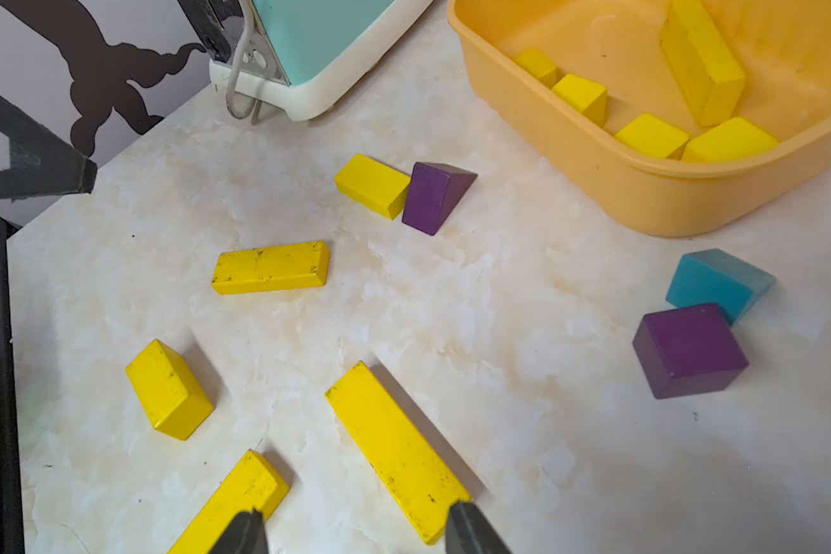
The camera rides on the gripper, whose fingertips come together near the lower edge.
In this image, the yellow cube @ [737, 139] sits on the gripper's right.
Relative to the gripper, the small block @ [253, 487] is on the left.
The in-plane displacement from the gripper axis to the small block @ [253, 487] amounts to 5.7 centimetres left and 10.9 centimetres down.
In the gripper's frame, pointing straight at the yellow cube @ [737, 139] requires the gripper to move up.
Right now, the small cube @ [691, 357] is 17.2 centimetres from the gripper tips.
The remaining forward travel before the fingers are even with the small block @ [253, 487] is 10.2 centimetres.
